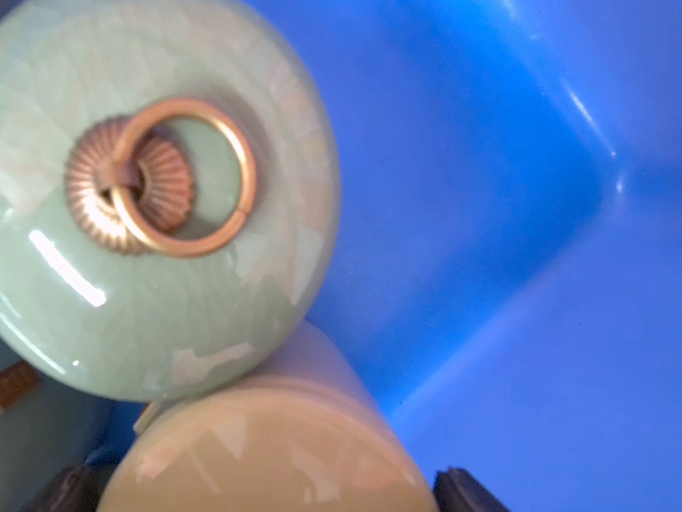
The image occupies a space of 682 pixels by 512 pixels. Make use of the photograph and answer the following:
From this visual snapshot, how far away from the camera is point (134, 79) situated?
6.3 cm

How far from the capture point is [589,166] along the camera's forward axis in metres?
0.185

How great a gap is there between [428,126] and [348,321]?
8.4cm

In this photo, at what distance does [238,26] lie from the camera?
0.071 metres

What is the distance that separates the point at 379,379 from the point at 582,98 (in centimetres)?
13.6

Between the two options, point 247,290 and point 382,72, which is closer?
point 247,290

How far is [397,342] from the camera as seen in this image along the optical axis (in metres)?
0.178

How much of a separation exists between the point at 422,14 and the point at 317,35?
0.143 feet

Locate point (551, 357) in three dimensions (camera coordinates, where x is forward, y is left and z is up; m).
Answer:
(0.156, -0.074, -0.035)

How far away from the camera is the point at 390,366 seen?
0.178m

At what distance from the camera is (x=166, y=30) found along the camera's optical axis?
66 millimetres

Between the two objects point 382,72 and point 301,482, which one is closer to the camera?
point 301,482

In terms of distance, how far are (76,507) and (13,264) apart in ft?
0.163

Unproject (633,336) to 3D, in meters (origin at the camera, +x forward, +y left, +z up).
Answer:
(0.143, -0.091, -0.025)

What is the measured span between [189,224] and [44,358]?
0.039 meters

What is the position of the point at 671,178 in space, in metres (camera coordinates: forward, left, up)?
(0.167, -0.117, 0.026)

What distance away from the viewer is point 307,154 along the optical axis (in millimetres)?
76

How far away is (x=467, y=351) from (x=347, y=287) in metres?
0.057

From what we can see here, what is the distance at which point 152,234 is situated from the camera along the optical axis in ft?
0.198

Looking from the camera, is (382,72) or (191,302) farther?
(382,72)

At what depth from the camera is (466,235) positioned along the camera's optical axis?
7.12 inches
